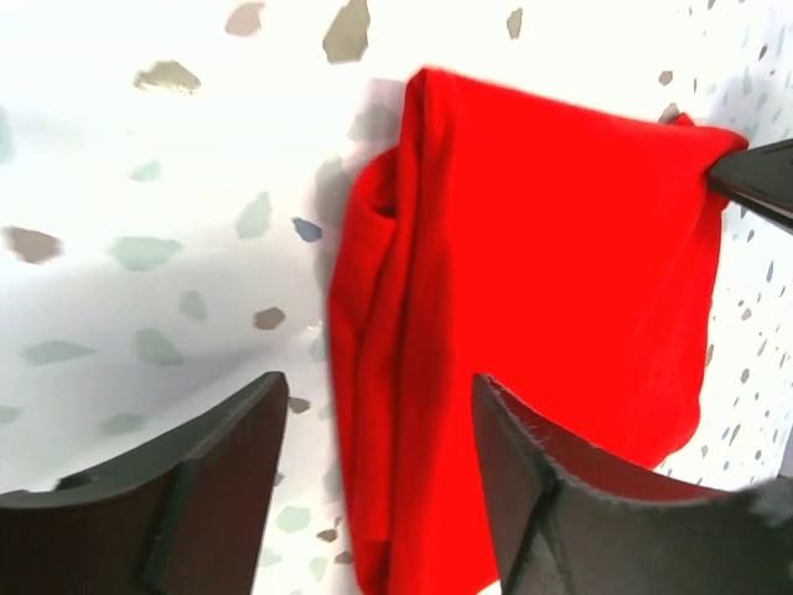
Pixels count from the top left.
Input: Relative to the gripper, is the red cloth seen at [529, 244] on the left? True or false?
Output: False.
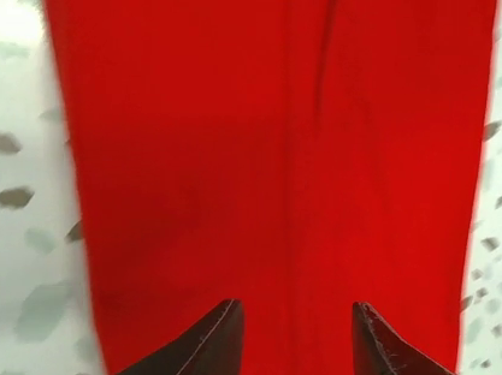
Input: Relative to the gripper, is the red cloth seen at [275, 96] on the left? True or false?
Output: True.
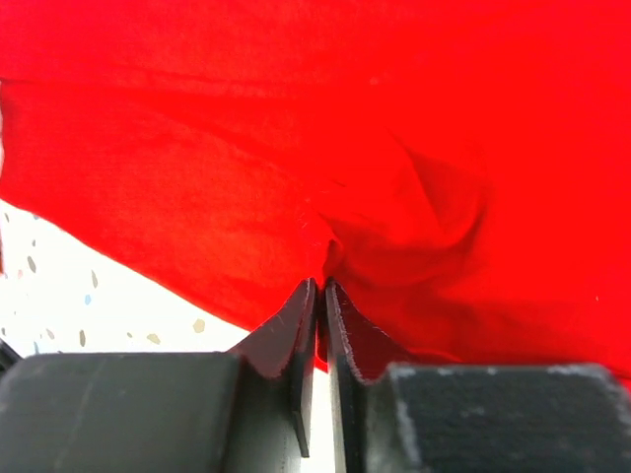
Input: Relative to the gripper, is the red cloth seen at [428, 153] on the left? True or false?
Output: False.
